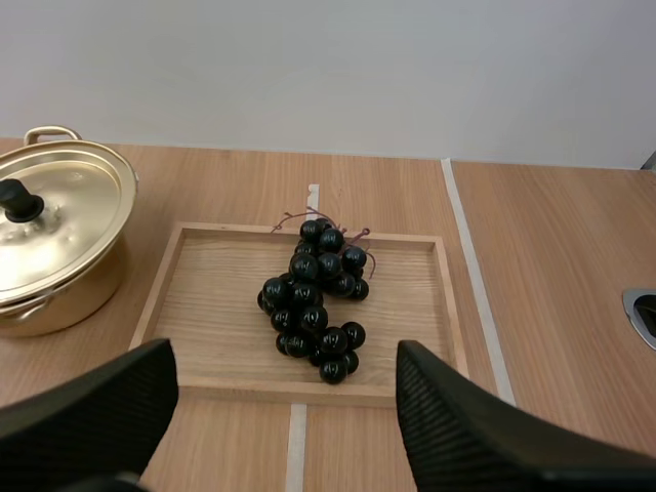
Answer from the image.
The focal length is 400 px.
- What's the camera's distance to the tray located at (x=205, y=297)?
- ~34.8 centimetres
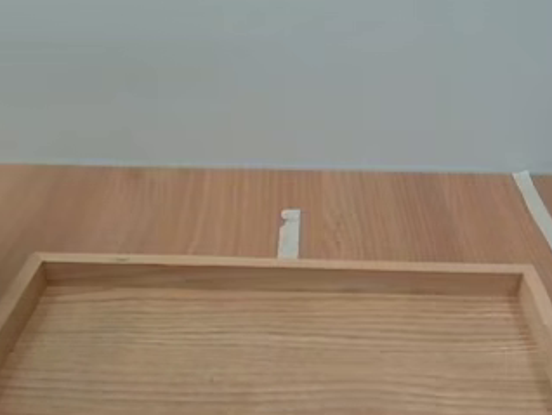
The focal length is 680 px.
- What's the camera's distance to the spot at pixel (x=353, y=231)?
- ~41.0 centimetres
